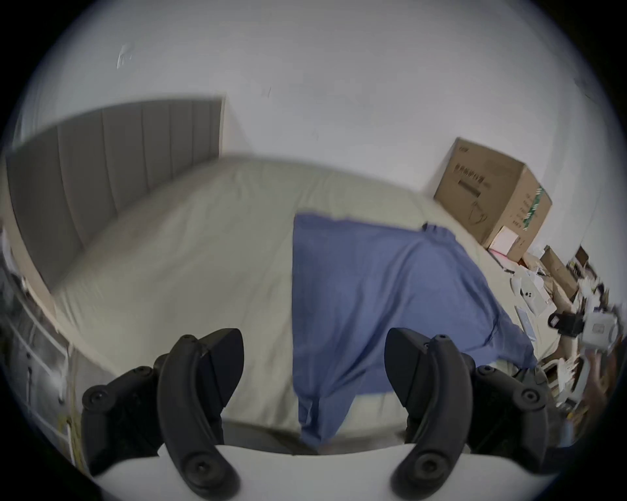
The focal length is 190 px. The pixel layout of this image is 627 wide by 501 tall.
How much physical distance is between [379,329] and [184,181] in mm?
798

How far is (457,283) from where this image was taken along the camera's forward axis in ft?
1.33

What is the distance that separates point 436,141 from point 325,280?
1.26m

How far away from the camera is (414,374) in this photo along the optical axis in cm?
6.6

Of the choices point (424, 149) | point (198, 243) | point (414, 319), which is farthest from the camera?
point (424, 149)

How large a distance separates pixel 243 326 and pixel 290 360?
0.08 meters

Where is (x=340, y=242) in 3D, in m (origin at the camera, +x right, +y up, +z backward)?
(0.064, 0.021, -0.440)

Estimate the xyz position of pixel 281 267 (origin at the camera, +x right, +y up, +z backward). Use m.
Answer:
(-0.059, -0.030, -0.342)

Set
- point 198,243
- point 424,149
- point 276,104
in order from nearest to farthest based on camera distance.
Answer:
point 198,243 < point 276,104 < point 424,149

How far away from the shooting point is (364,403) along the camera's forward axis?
18.1 centimetres

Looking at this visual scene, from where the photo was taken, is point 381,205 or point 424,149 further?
point 424,149

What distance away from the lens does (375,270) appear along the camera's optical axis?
384 millimetres

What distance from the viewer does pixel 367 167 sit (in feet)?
3.54

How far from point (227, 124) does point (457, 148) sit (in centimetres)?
151.1

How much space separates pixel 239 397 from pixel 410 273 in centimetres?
41.3

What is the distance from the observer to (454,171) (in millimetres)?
930

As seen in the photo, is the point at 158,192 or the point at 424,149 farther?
the point at 424,149

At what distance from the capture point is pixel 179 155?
1.949 feet

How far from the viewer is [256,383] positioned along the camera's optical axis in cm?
18.4

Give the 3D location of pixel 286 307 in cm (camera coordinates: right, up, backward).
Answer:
(-4.2, -8.8, -27.8)

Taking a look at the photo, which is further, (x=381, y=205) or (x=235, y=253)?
(x=381, y=205)

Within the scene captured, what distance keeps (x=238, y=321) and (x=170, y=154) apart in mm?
739

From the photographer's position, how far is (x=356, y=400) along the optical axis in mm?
184
